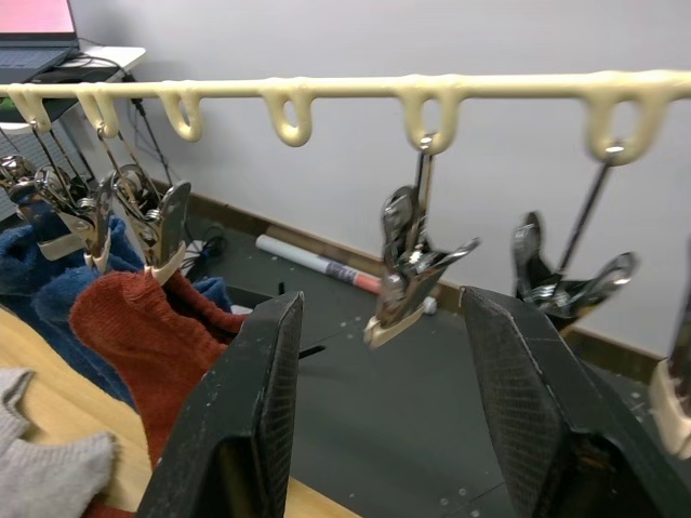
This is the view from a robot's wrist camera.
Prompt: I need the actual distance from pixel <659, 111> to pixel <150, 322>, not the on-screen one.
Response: ~19.3 centimetres

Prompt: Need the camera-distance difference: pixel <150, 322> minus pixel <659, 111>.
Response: ~6.5 centimetres

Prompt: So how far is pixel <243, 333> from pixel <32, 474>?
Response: ~32.4 centimetres

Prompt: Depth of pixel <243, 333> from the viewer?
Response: ~8.0 centimetres

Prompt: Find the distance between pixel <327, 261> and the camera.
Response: ~126.5 centimetres

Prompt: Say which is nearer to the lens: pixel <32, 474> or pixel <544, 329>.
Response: pixel <544, 329>

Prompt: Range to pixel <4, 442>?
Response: ~31.2 centimetres

